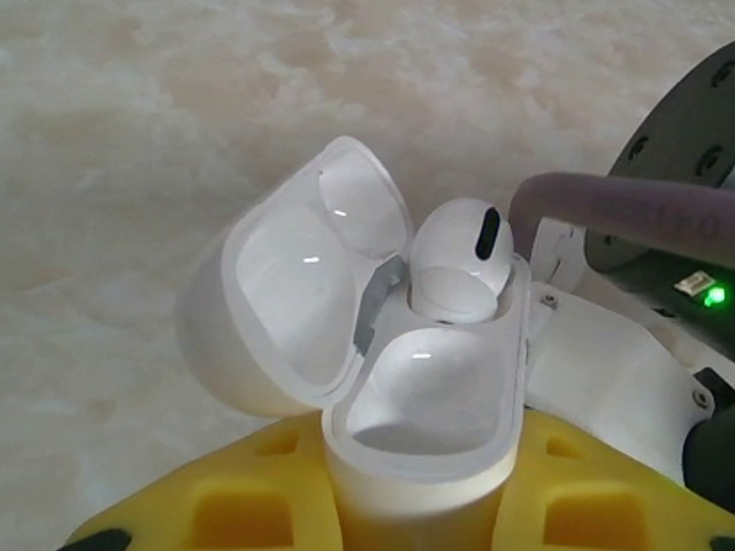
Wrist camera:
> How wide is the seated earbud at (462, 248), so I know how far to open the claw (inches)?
0.6 inches
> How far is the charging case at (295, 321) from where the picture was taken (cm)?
7.6 centimetres
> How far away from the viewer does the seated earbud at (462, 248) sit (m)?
0.098 metres
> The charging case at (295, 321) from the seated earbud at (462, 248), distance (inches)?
1.2 inches
